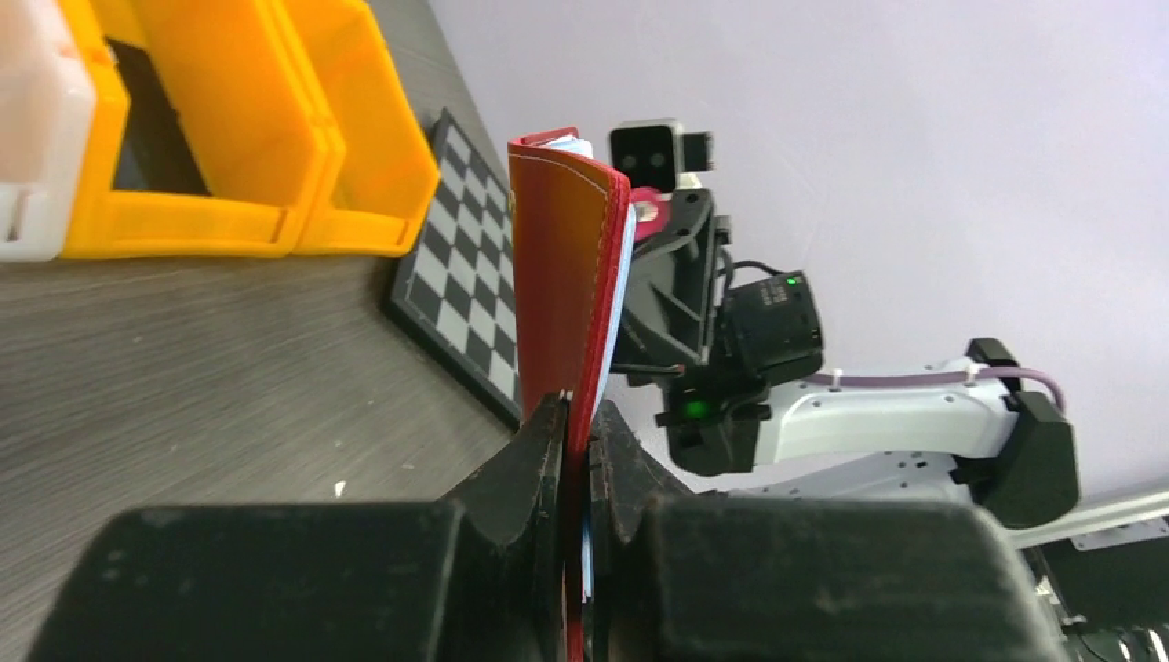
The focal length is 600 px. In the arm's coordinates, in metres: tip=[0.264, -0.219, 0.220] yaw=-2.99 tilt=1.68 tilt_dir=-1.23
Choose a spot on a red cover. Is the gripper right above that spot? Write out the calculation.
Red cover: pixel (557, 261)
Where the gripper would land: (79, 618)
Offset right in the picture ≈ -0.034 m (as if seen from straight overhead; perspective puts the point's pixel right of the landing spot)
Offset up in the picture ≈ 0.006 m
Picture right, in the arm's axes = (cos(yaw), sin(yaw)) = (cos(-2.99), sin(-2.99)) = (-0.989, -0.151)
Picture up, in the arm's axes = (-sin(yaw), cos(yaw)) = (0.151, -0.989)
Move = offset right × picture right + offset up × picture up = -0.034 × (-0.989, -0.151) + 0.006 × (0.151, -0.989) = (0.035, -0.001) m
Goal = tip + move = (0.264, -0.219) + (0.035, -0.001) = (0.299, -0.220) m
Distance to move = √(0.035² + (-0.001)²) = 0.035 m
Lined up (within 0.02 m)? 0.035 ≥ 0.02, so no
